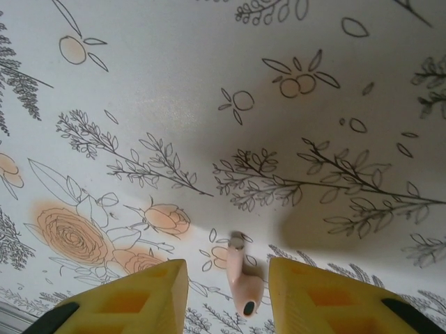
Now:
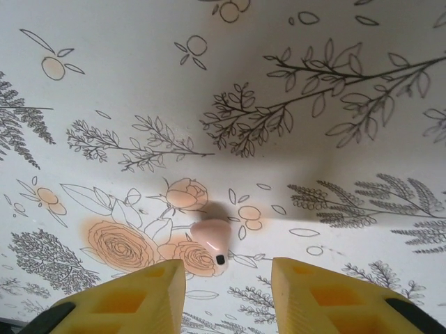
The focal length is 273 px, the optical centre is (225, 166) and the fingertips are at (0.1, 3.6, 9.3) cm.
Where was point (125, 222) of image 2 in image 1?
[88, 217]
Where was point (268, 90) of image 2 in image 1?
[292, 166]
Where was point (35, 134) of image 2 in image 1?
[19, 102]
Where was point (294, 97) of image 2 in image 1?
[312, 181]
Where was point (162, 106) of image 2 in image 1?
[180, 136]
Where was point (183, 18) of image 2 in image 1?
[242, 71]
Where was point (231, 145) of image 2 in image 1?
[233, 196]
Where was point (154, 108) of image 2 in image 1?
[171, 134]
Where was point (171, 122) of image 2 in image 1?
[183, 154]
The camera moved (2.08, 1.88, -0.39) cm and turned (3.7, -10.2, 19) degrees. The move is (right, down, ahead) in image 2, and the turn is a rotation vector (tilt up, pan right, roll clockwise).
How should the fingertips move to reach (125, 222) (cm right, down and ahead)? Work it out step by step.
Match in image 1: (88, 217)
Lens distortion: small
Without the rotation = (88, 217) rotated by (-3.7, 10.2, -19) degrees = (167, 264)
Shift in x = 167 - 125 = 42 px
Pixels from centre = 167 - 225 = -58 px
Depth = (focal length * move right - pixels from centre * move ahead) / shift = (273 * 2.08 - (-58) * (-0.39)) / 42 = (567.84 - 22.62) / 42 = 545.22 / 42 = 13.0 cm
Right of the camera = (x - centre x) * depth / focal length = (125 - 225) * 13.0 / 273 = -4.8 cm
Down from the camera = (y - centre y) * depth / focal length = (222 - 166) * 13.0 / 273 = 2.7 cm
From the fingertips = (right, down, depth) - fingertips = (-4.8, 2.7, 13.0) - (0.1, 3.6, 9.3) = (-4.9, -0.9, 3.7) cm
If I closed now, would that point be between the fingertips? no
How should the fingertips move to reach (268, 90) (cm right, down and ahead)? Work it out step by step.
Match in image 1: (292, 166)
Lens distortion: small
Without the rotation = (292, 166) rotated by (-3.7, 10.2, -19) degrees = (345, 152)
Shift in x = 345 - 268 = 77 px
Pixels from centre = 345 - 225 = 120 px
Depth = (focal length * move right - pixels from centre * move ahead) / shift = (273 * 2.08 - 120 * (-0.39)) / 77 = (567.84 - (-46.8)) / 77 = 614.64 / 77 = 8.0 cm
Right of the camera = (x - centre x) * depth / focal length = (268 - 225) * 8.0 / 273 = 1.3 cm
Down from the camera = (y - centre y) * depth / focal length = (90 - 166) * 8.0 / 273 = -2.2 cm
From the fingertips = (right, down, depth) - fingertips = (1.3, -2.2, 8.0) - (0.1, 3.6, 9.3) = (1.2, -5.8, -1.3) cm
If I closed now, would that point be between the fingertips? no
